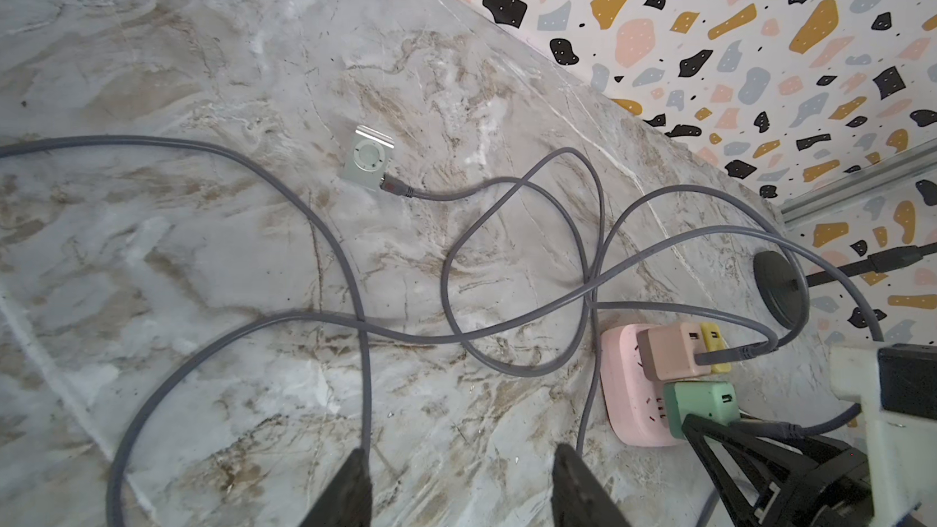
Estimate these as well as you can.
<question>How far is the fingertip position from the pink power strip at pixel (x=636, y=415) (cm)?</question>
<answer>Around 26.7 centimeters</answer>
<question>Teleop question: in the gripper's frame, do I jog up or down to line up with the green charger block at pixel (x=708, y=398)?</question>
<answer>Down</answer>
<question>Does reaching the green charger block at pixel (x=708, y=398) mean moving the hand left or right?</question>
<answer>Right</answer>
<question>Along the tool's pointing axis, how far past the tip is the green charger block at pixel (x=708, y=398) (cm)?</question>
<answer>Around 14.3 centimeters</answer>
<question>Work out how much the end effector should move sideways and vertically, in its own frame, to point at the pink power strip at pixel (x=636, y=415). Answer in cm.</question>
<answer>Right by 14.4 centimeters, down by 16.2 centimeters</answer>
